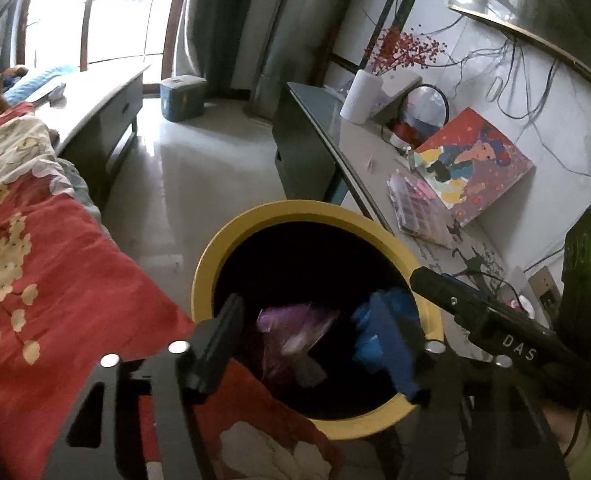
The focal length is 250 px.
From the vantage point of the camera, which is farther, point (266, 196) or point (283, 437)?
point (266, 196)

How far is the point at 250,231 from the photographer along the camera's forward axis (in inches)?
10.64

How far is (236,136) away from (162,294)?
139.6 centimetres

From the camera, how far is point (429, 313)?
253mm

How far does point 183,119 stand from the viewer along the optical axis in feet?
4.374

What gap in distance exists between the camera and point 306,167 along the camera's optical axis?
0.812 m

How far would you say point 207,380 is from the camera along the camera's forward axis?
6.6cm

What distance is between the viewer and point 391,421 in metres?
0.160

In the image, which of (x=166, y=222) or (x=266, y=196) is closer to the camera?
(x=166, y=222)

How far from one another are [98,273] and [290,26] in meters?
1.614

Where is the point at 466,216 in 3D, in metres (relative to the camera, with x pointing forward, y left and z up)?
(0.541, -0.447, 0.061)

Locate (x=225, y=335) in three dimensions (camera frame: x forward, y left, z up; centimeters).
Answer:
(8.8, 2.7, -3.6)

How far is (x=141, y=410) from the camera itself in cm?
8.0

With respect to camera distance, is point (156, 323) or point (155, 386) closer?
point (155, 386)

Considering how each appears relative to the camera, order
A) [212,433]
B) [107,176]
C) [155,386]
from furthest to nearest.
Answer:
[107,176], [212,433], [155,386]

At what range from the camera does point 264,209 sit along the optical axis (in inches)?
11.17

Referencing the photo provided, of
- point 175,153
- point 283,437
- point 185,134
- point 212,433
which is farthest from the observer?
point 185,134

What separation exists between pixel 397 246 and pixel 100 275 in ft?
1.038

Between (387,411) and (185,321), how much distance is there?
182mm

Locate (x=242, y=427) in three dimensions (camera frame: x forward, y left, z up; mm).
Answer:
(96, 27, -93)

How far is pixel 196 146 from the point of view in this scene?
120.7 centimetres

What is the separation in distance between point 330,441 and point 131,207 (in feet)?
3.362

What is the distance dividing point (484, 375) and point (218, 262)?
0.725 feet
